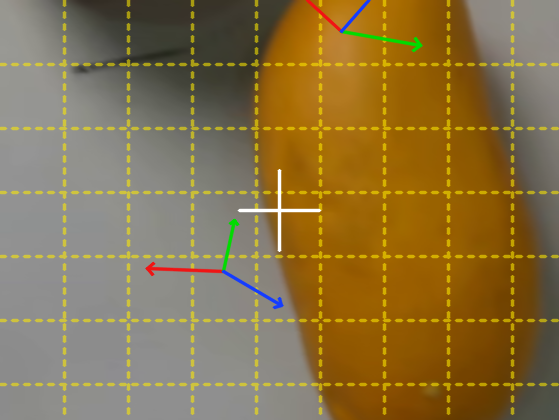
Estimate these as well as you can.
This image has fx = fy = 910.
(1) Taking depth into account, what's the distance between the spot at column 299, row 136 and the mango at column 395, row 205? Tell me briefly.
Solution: Best guess: 0.028 m.
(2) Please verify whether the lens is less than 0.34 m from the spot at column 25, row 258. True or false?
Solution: True.
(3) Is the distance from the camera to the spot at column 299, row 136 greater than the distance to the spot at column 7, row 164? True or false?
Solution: False.
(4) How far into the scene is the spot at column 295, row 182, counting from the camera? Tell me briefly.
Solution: Maybe 0.213 m.
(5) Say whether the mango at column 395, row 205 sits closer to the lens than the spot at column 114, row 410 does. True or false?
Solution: True.
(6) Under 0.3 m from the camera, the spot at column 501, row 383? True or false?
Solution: True.
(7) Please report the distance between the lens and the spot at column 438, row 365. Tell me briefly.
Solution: Around 0.203 m.
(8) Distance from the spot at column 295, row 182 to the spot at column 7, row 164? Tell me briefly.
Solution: Estimated: 0.099 m.
